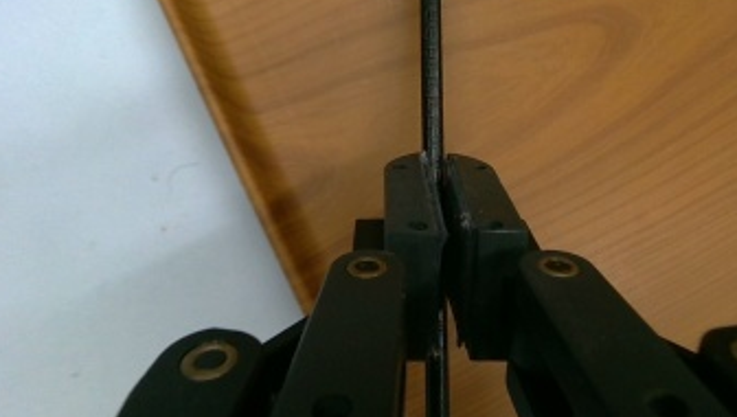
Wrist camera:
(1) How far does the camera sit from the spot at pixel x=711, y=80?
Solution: ~5.3in
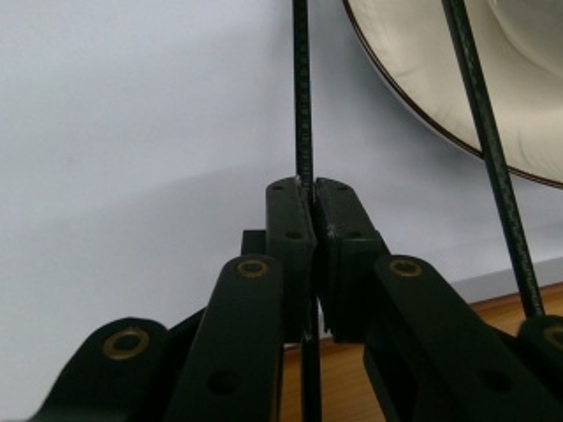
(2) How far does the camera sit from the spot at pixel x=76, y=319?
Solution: ~5.3in
